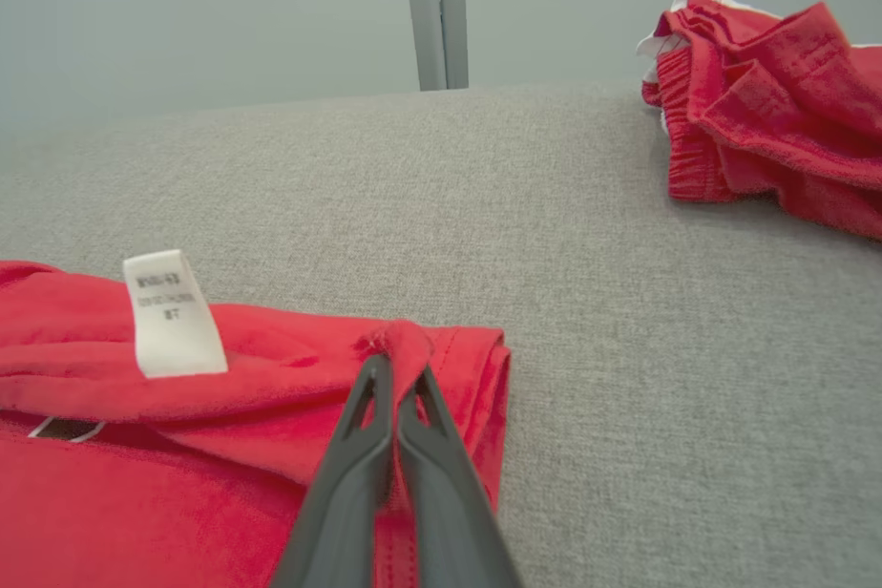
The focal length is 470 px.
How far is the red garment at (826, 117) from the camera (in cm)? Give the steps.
Actual size ≈ 5.9 cm
Endpoints: (802, 217), (846, 41)
Size in the image = √((846 − 802)² + (217 − 41)²) = 181 px
Distance = focal length × actual size / size in the image = 470 × 5.9 / 181 = 15.3 cm
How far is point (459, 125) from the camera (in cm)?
28.2
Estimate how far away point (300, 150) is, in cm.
29.2
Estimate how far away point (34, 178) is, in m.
0.349
